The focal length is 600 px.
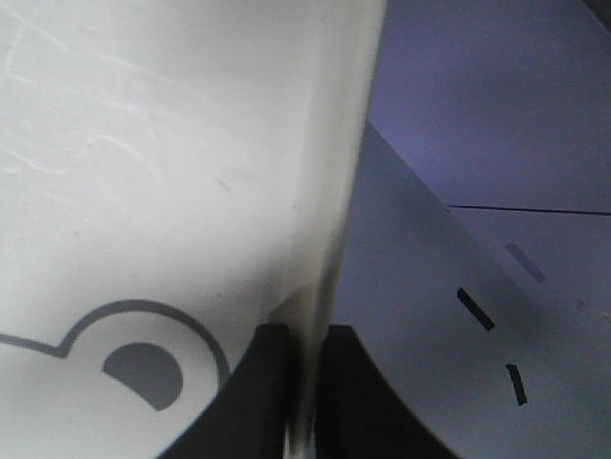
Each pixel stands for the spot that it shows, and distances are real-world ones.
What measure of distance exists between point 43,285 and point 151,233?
1.04 inches

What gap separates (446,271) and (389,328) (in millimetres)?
157

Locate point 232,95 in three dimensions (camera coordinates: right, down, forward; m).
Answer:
(-0.013, -0.025, 0.110)

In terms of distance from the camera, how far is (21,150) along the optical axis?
0.11m

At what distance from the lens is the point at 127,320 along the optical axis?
0.13 meters

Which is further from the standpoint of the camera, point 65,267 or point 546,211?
point 546,211

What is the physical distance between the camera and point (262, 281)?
0.409ft

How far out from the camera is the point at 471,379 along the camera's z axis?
3.557ft

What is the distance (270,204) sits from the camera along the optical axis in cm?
11.9

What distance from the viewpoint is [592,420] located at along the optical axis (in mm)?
1151

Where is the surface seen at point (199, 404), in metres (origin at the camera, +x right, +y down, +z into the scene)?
(-0.024, 0.039, 0.136)

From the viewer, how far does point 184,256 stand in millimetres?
124

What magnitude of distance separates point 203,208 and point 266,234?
0.54 inches

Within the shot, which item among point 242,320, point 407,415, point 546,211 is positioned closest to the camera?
point 407,415

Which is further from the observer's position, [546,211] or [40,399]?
[546,211]

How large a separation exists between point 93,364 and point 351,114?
7.7cm

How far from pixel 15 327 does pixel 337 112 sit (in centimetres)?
8.2

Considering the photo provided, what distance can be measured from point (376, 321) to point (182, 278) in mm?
912

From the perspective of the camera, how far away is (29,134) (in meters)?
0.11

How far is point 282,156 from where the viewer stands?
115 millimetres

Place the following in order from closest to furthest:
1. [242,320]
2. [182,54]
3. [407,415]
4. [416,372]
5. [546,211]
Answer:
[407,415]
[182,54]
[242,320]
[546,211]
[416,372]

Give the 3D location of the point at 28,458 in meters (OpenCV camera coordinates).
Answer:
(-0.063, 0.052, 0.139)

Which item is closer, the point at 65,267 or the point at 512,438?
the point at 65,267
